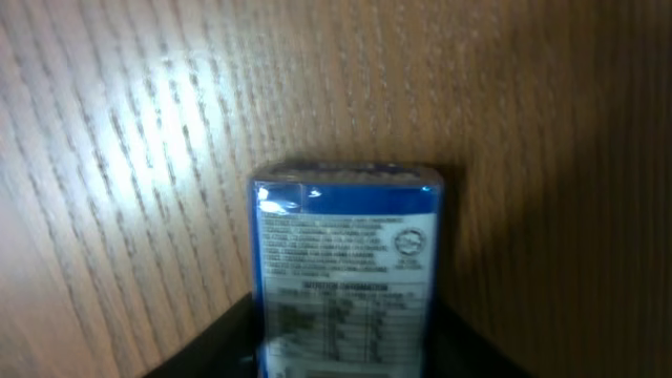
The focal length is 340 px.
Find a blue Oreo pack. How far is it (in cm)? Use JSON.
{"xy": [343, 216], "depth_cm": 7.2}
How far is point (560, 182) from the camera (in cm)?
8.4
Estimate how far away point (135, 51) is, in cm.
8.2
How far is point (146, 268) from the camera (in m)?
0.098
